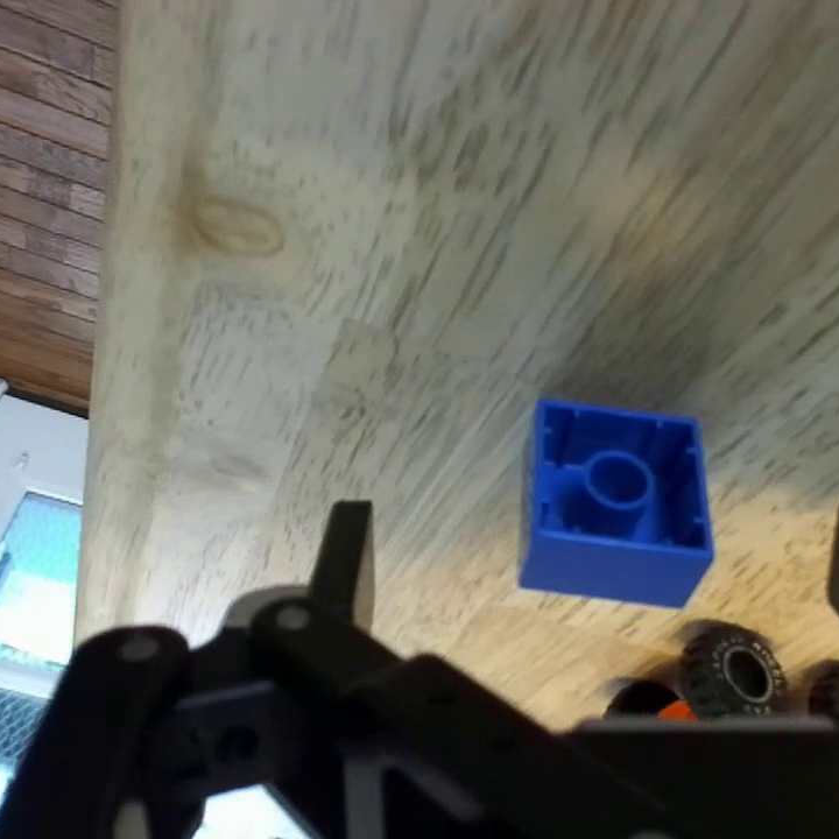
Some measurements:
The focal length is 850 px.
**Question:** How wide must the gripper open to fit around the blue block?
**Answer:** Approximately 1.2 inches

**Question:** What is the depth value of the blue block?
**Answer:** Approximately 5.9 inches

